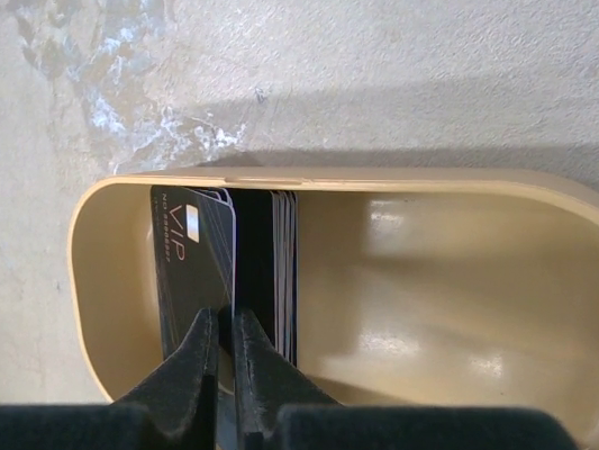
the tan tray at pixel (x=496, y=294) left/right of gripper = right
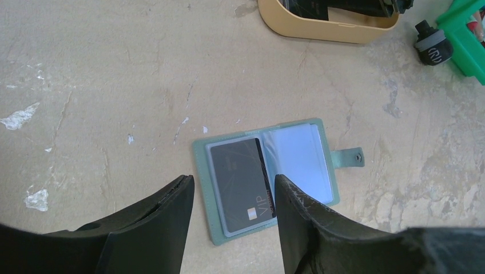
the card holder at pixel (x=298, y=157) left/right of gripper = right
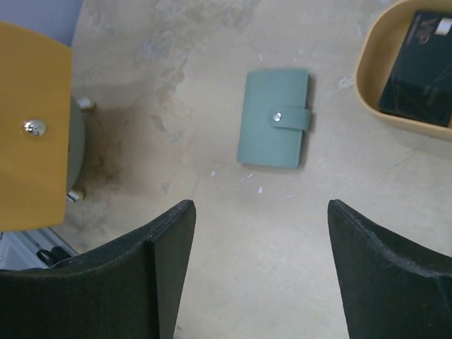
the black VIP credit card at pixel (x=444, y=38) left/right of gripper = right
